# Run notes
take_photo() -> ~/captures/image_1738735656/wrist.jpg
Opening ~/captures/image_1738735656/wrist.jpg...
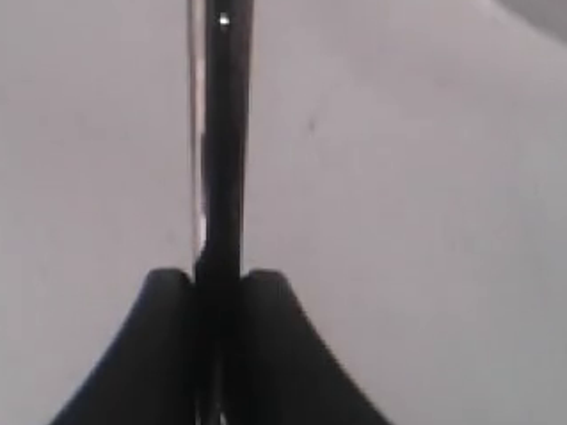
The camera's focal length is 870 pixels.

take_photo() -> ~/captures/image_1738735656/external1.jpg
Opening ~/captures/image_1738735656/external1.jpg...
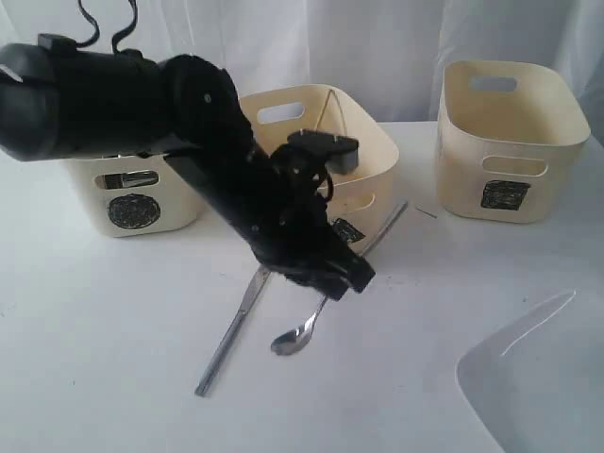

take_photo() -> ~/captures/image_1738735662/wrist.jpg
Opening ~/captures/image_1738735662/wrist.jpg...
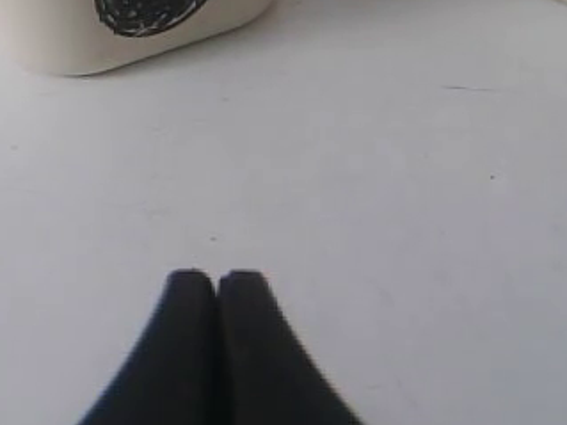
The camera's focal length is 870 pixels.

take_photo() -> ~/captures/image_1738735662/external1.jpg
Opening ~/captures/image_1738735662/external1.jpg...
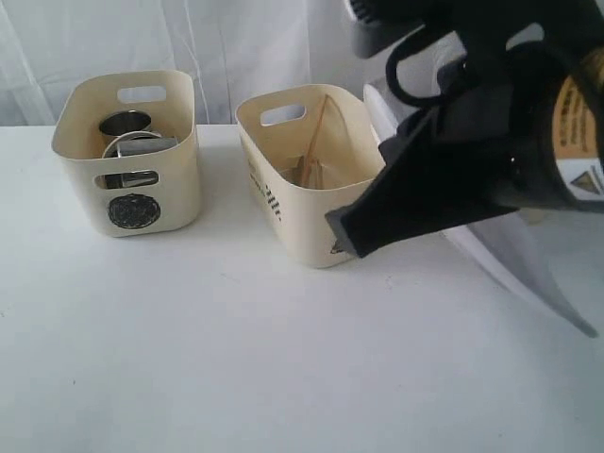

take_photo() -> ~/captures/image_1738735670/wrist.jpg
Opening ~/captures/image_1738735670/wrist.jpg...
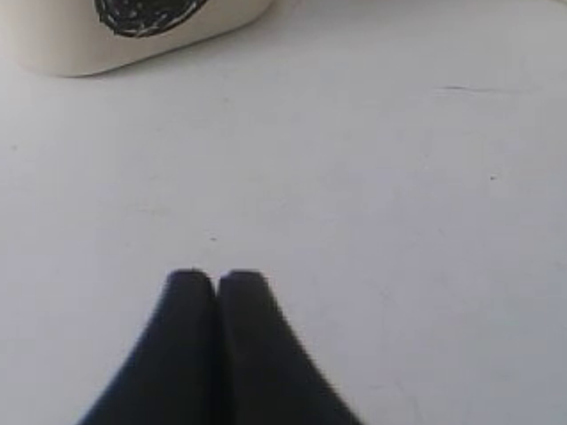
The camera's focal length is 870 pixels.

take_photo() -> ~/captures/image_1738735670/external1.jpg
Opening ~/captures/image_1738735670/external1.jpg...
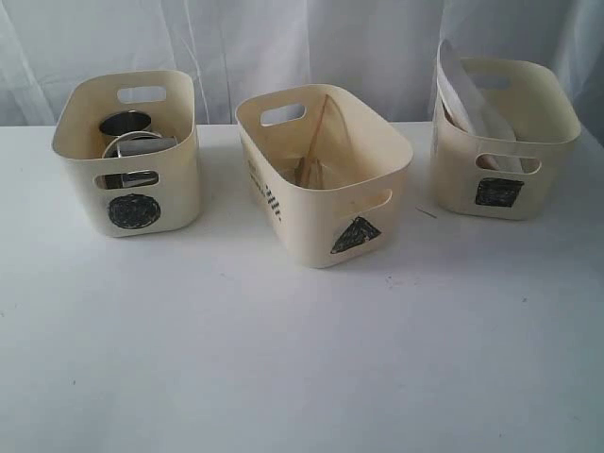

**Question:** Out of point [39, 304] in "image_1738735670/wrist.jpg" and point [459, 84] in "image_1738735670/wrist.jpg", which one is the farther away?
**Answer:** Point [459, 84] in "image_1738735670/wrist.jpg"

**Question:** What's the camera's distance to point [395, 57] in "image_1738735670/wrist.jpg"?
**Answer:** 0.433 m

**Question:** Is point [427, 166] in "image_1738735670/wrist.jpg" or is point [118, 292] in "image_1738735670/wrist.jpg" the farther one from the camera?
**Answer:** Point [427, 166] in "image_1738735670/wrist.jpg"

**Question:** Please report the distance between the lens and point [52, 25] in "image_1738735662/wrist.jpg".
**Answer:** 0.390 m

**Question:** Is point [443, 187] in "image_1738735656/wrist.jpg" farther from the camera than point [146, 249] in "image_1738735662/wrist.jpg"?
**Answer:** No

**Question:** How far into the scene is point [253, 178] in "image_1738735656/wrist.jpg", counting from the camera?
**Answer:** 0.253 m

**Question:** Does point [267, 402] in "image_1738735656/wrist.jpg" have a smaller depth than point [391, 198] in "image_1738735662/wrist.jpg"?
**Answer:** Yes

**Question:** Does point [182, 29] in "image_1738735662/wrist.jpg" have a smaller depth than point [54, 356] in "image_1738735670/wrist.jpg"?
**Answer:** No

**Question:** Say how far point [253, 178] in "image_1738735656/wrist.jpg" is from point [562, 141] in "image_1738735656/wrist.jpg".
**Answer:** 0.102 m

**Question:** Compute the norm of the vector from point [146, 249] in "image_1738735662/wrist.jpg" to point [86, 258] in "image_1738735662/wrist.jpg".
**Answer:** 0.023 m

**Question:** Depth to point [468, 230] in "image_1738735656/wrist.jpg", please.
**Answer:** 0.279 m

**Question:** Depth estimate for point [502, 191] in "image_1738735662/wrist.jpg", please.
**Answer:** 0.361 m

